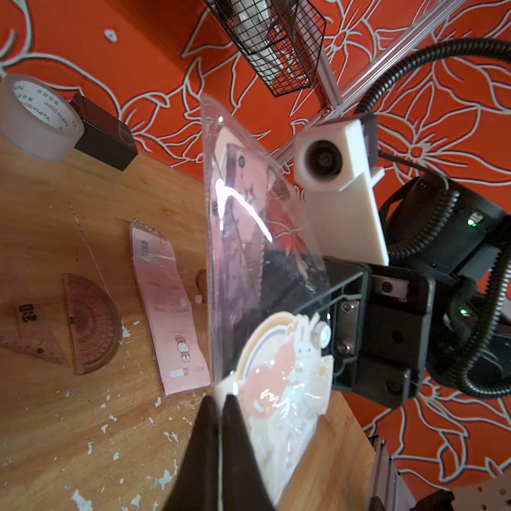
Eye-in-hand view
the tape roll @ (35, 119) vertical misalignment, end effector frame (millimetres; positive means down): -62
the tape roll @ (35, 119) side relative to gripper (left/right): left
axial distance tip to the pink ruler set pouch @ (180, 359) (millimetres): 190
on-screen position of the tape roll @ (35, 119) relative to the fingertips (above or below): above
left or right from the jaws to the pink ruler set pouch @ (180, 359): left
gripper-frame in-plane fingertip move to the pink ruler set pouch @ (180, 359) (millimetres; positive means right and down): (-45, 181)
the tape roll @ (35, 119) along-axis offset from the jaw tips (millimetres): 305
